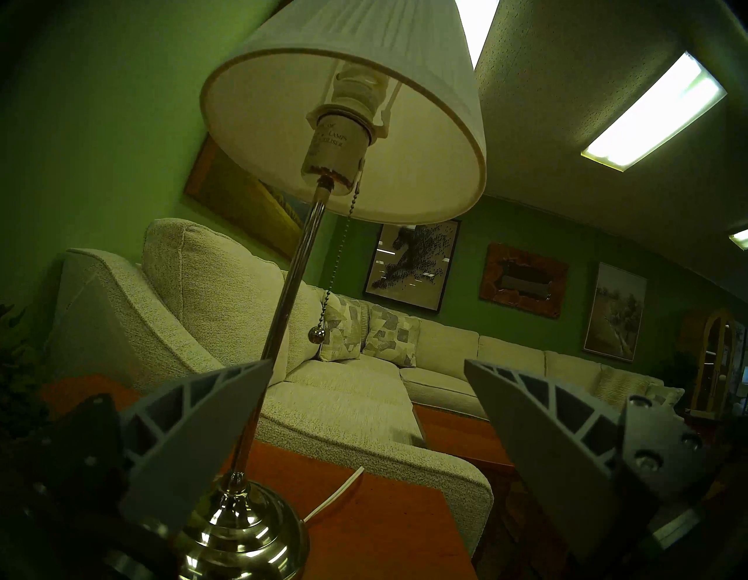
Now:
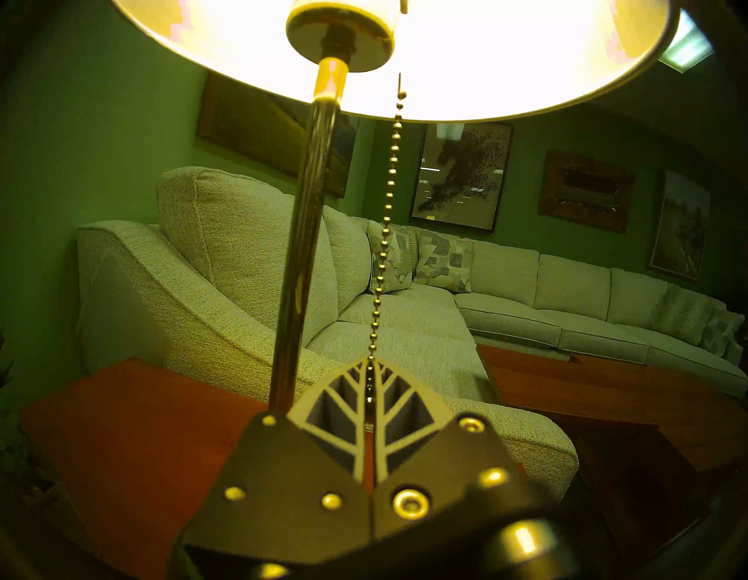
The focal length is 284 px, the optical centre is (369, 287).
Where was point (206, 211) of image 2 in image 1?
[187, 258]
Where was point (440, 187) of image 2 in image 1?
[393, 269]
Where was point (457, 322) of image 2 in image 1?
[399, 391]
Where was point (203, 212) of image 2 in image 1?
[185, 259]
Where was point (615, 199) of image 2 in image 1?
[549, 289]
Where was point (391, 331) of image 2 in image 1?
[336, 393]
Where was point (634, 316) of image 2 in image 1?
hidden
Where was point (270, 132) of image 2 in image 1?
[248, 201]
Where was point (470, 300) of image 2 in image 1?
[414, 374]
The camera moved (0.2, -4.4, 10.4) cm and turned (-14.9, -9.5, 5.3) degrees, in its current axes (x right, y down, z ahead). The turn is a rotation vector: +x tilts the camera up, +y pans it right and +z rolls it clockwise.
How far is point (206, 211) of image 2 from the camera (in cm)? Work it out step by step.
Match in image 1: (187, 258)
Lens distortion: too large to triangulate
Depth by eye ≈ 51.9 cm
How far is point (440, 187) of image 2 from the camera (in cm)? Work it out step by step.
Match in image 1: (393, 269)
Lens distortion: small
Without the rotation = (393, 269) rotated by (14.9, 9.5, -5.3) degrees = (439, 185)
Disparity in y = 185 − 187 = -2 px, too small to triangulate
Depth by eye ≈ 253.3 cm
